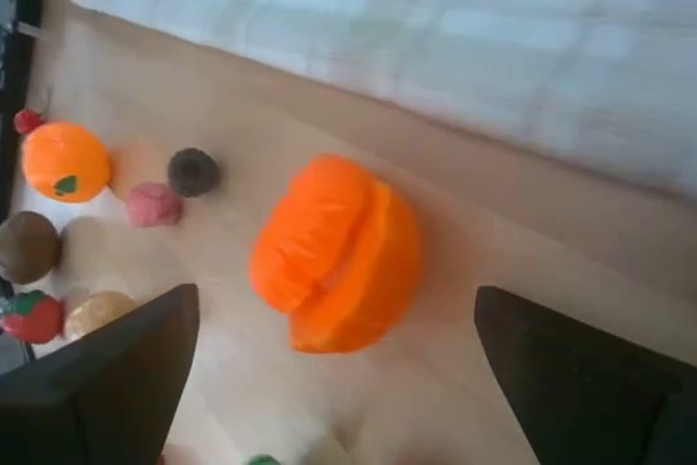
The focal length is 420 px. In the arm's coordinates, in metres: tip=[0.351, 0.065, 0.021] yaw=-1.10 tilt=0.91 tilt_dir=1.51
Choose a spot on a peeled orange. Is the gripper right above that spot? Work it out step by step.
Peeled orange: at (336, 252)
Going straight down, the gripper lands at: (347, 299)
Gap right in the image ≈ -0.002 m
Gap up in the image ≈ 0.012 m
Image right, in the arm's axes = (cos(yaw), sin(yaw)) = (cos(-1.10), sin(-1.10)) = (0.454, -0.891)
Image up, in the arm's axes = (-sin(yaw), cos(yaw)) = (0.891, 0.454)
Move = gap right · image right + gap up · image up = -0.002 · (0.454, -0.891) + 0.012 · (0.891, 0.454) = (0.010, 0.007) m
New position = tip + move = (0.351, 0.065) + (0.010, 0.007) = (0.361, 0.072) m
Distance to move = √(0.010² + 0.007²) = 0.012 m
Lined up (within 0.02 m)? 0.012 < 0.02, so yes
